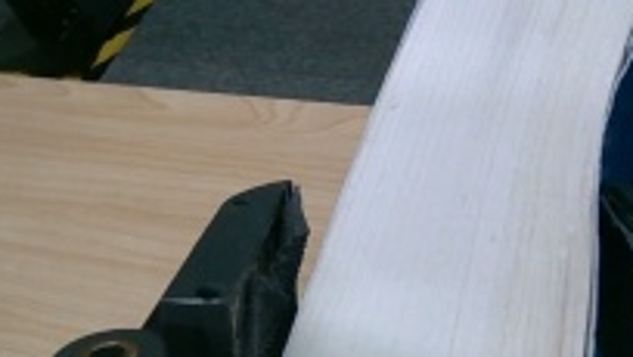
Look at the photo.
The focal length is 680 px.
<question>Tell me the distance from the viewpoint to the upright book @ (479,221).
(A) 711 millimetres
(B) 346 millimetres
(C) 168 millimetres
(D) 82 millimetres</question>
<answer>(D) 82 millimetres</answer>
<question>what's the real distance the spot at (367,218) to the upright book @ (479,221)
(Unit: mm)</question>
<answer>14 millimetres</answer>
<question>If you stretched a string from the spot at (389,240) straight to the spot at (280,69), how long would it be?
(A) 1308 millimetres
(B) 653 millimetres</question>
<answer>(A) 1308 millimetres</answer>
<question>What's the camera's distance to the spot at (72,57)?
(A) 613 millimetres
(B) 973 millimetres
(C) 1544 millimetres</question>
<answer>(C) 1544 millimetres</answer>
